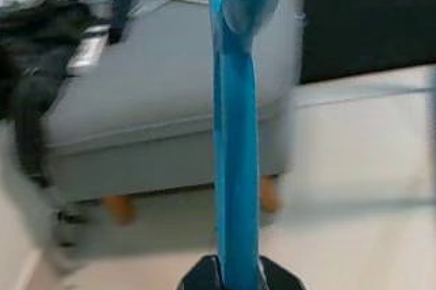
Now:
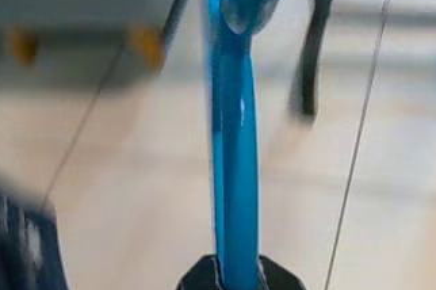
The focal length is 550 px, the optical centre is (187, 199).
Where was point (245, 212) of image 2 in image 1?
moved
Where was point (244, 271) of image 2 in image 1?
on the gripper
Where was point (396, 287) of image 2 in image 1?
out of view
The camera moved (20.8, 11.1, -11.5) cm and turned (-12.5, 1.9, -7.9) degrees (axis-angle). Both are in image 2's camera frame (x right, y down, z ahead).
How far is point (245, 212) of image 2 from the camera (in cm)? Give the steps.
In image 1: it moved, so can't triangulate
Depth by eye ≈ 9.3 cm
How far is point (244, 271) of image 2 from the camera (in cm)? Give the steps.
In image 1: it moves with the camera, so can't triangulate
Depth by eye ≈ 9.2 cm
